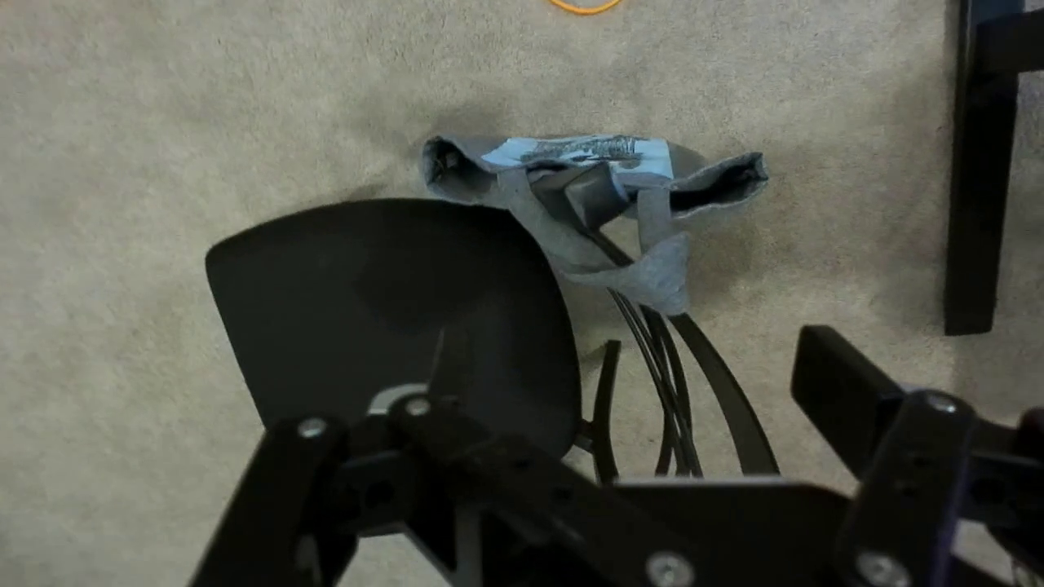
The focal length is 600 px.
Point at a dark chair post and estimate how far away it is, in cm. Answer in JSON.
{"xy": [1001, 31], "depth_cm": 88.3}
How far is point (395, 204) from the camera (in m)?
0.74
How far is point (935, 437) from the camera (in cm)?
10.1
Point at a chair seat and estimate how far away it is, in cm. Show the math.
Pixel: (371, 286)
Opposite edges: (214, 299), (573, 336)
Apparent span = sqrt((573 - 214)^2 + (336 - 299)^2) = 361 px
True span: about 45.4 cm
Depth = focal length * true span / apparent span = 600 * 45.4 / 361 = 75.5 cm
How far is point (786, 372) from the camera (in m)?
1.21
